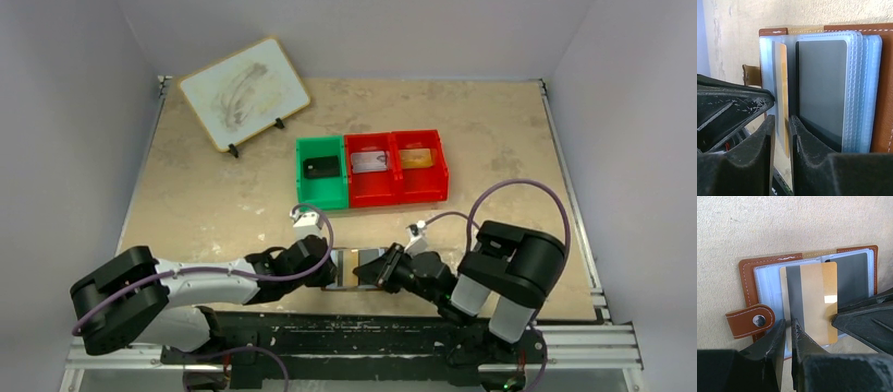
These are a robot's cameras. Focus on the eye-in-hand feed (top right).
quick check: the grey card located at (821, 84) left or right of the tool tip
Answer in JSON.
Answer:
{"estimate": "right"}
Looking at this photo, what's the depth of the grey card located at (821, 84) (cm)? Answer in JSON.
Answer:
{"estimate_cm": 11.3}
